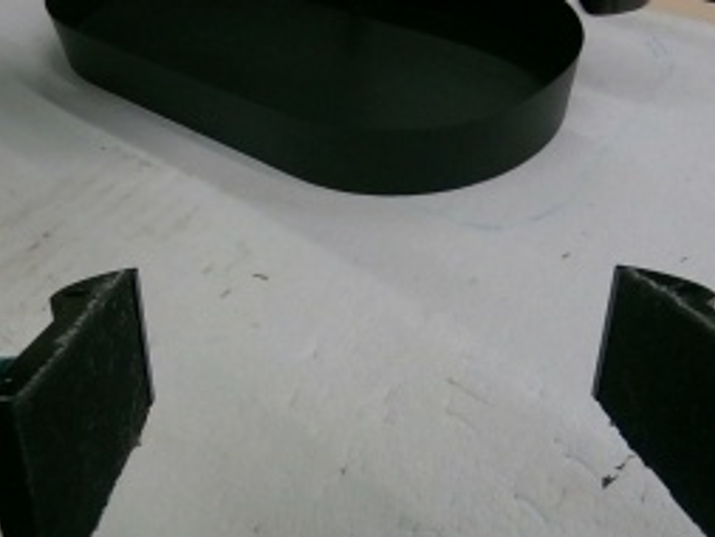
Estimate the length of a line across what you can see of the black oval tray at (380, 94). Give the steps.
Actual size ≈ 20.4 cm
Edge pixels: (125, 97), (566, 97)
Size in the image = 566 − 125 = 441 px
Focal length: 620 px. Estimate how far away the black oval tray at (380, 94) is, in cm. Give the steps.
Distance = focal length × actual size ÷ size in the image = 620 × 20.4 ÷ 441 = 28.7 cm
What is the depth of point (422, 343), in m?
0.19
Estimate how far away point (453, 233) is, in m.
0.22
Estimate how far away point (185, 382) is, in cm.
19.0
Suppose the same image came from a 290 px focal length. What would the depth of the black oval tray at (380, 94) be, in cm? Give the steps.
Distance = focal length × actual size ÷ size in the image = 290 × 20.4 ÷ 441 = 13.4 cm
